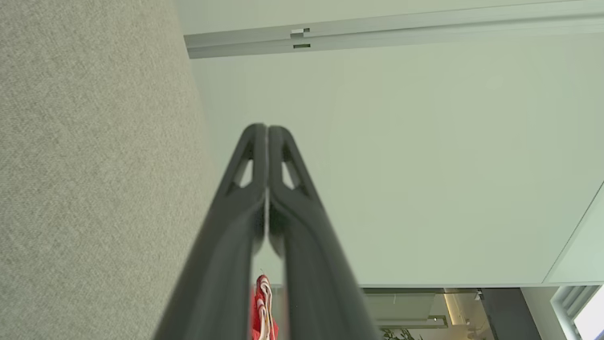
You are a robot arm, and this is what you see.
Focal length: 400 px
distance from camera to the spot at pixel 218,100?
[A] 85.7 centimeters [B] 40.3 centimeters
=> [A]
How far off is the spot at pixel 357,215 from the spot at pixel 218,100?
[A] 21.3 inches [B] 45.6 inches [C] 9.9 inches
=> [A]
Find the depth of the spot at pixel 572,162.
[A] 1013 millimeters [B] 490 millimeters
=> [A]
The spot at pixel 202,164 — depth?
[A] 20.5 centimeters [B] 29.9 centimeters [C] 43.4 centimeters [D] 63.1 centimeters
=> [C]
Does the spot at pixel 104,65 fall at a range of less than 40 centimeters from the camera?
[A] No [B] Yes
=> [B]
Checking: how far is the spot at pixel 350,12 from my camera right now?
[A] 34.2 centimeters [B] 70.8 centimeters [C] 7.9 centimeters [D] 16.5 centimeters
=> [B]
